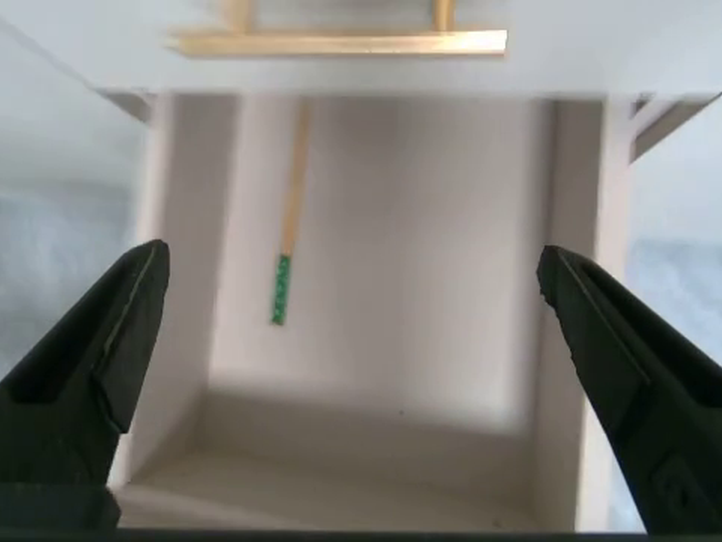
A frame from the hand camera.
what depth is the surface at <596, 148> at
Round it. Reply in plain English.
=> I'd say 14 in.
Can you tell how far the surface at <91, 166> is from the camera? Round it. Reply in plain English.
=> Its depth is about 22 in.
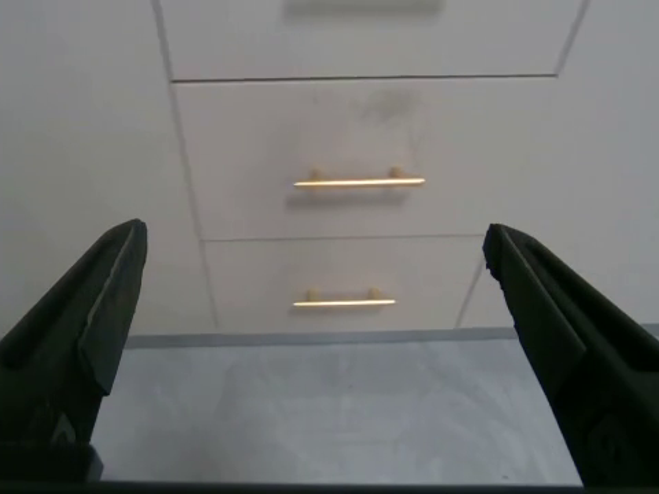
what depth is the surface at <70, 195> at
Round it. Reply in plain English.
=> I'd say 22 in.
Can you tell how far the surface at <19, 271> is from the camera? Round it. Reply in plain English.
=> Its depth is about 25 in.
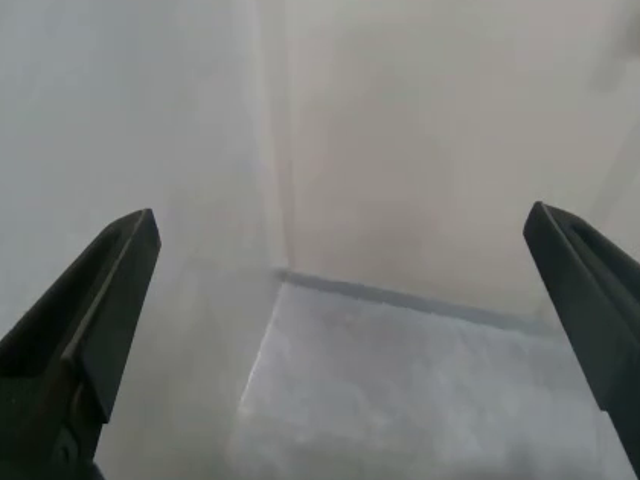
what depth is the surface at <448, 320> at
Round it. Reply in plain English.
=> I'd say 35 in.
Can you tell how far the surface at <541, 37> is from the camera? Round it. Reply in plain English.
=> Its depth is about 18 in.
